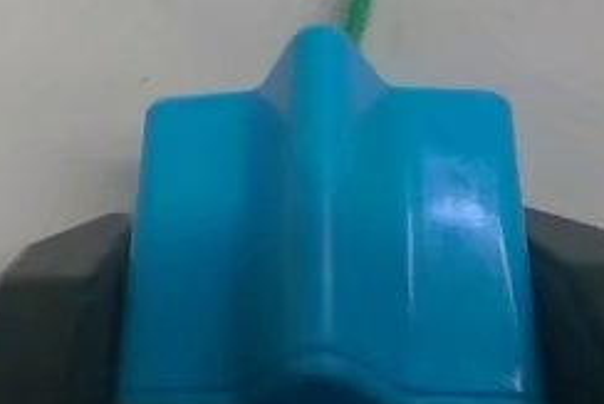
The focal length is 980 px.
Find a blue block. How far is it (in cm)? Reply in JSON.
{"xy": [330, 271], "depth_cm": 7.1}
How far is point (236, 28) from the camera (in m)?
0.123
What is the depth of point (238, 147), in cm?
8.5
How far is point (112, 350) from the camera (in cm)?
7.9
